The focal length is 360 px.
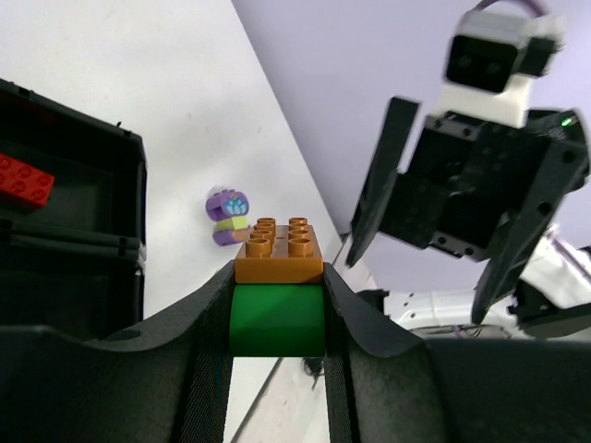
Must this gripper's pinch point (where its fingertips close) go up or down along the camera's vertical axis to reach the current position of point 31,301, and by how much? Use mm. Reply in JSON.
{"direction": "down", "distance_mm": 52}

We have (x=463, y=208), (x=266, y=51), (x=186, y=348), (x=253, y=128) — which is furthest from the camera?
(x=266, y=51)

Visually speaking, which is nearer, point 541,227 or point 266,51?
point 541,227

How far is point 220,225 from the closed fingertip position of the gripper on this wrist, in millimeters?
400

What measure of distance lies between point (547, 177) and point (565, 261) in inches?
11.36

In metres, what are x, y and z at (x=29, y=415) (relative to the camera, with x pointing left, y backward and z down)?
(0.028, -0.038, 0.021)

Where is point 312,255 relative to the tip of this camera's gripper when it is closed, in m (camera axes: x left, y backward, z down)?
(-0.012, 0.023, -0.007)

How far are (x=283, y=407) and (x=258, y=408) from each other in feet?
0.208

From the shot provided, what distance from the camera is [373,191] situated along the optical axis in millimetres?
229

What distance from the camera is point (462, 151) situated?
9.57 inches

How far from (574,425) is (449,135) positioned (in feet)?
0.797

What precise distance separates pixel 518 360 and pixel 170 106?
1.848ft

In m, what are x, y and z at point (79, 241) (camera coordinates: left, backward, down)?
(0.178, -0.298, 0.015)

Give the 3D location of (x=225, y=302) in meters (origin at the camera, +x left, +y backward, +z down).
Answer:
(0.022, -0.116, 0.025)

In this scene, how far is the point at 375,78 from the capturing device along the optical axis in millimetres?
723

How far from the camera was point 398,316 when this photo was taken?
22.86 inches

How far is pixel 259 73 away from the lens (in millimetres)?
759

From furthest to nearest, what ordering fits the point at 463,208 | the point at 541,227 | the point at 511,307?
the point at 511,307 > the point at 463,208 > the point at 541,227

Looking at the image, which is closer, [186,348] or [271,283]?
[186,348]

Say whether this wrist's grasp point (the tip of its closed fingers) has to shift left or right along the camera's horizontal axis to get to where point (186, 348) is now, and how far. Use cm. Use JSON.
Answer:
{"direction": "left", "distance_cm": 1.7}

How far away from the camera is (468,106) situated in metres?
0.238

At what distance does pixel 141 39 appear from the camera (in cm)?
50.9

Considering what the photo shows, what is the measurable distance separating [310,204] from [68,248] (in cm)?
57.5

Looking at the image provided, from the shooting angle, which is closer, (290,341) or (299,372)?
(290,341)

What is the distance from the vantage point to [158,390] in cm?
6.3

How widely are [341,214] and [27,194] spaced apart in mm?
682

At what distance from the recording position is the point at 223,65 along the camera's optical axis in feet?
2.167
